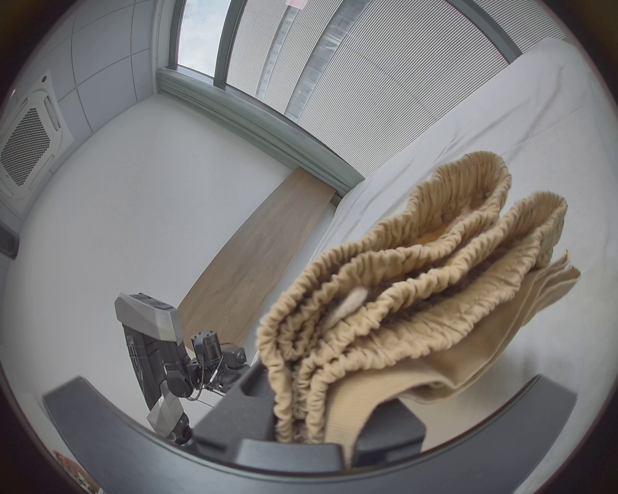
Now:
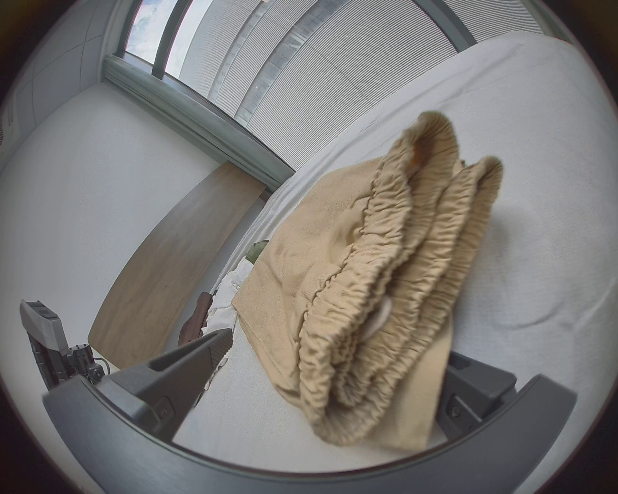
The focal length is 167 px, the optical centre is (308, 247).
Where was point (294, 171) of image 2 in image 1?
[362, 177]
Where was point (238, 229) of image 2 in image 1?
[314, 230]
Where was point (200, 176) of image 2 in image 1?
[275, 181]
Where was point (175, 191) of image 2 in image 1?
[254, 195]
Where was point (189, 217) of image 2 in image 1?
[271, 218]
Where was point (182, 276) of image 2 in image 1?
[266, 271]
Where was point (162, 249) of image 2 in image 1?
[248, 247]
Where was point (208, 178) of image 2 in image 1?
[283, 183]
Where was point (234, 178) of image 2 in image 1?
[306, 183]
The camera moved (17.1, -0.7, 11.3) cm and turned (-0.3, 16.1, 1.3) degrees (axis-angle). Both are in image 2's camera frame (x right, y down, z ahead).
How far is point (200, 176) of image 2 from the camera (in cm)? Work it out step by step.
Same point in image 1: (275, 181)
Lens distortion: too large to triangulate
Estimated depth ≈ 103.0 cm
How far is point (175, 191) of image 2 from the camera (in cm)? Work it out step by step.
Same point in image 1: (254, 195)
Lens distortion: too large to triangulate
Estimated depth ≈ 88.9 cm
